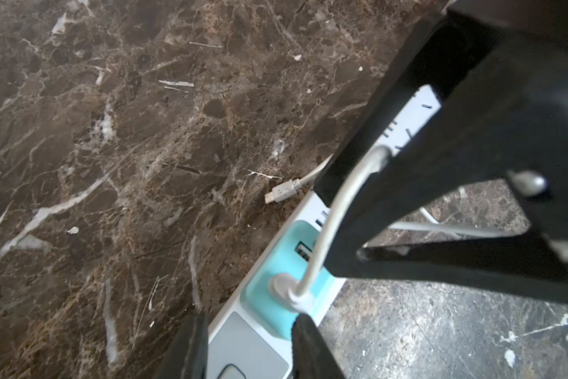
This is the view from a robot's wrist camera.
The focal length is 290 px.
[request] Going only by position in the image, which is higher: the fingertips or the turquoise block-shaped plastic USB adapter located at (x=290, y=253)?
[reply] the turquoise block-shaped plastic USB adapter located at (x=290, y=253)
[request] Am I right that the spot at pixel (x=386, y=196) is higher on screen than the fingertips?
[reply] yes
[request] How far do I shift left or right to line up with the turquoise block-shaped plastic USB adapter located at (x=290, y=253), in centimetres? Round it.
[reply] 2 to the right
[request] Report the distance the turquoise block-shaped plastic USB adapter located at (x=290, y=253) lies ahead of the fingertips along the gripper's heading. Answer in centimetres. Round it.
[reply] 6
